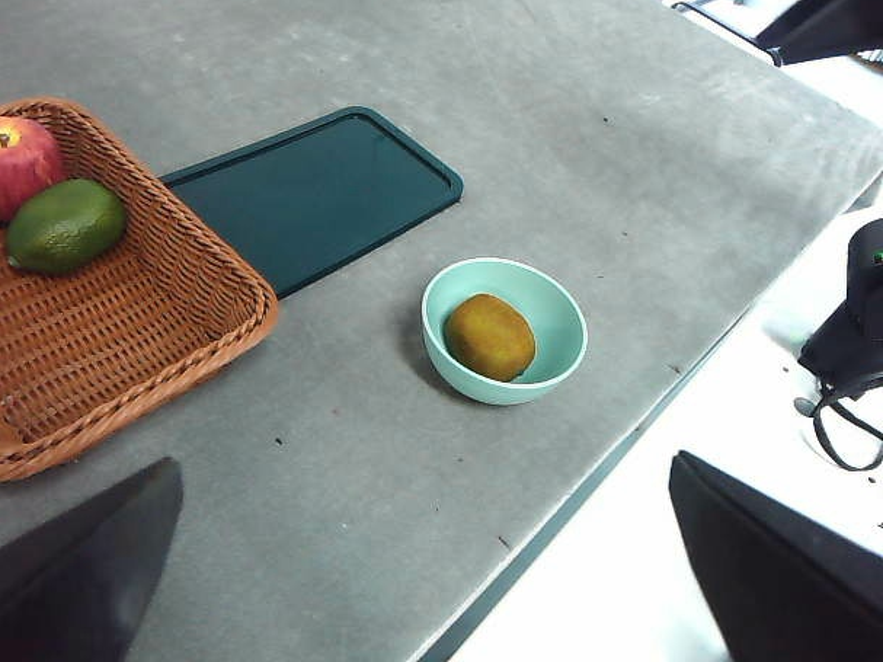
Do we move right or left to line up with the wicker basket at (63, 357)?
left

Give the distance from the end effector fingertips to the bowl at (552, 312).
15.5 inches

Which way is the green fruit at (73, 221) from the fingertips, left or right, and how far?
9.4 inches left

Robot self-check: advance 5 inches in gripper direction; still short of the wicker basket at (63, 357)?
yes

Would the green fruit at (73, 221) remain out ahead of the end effector after it moves 20 inches forward?
no

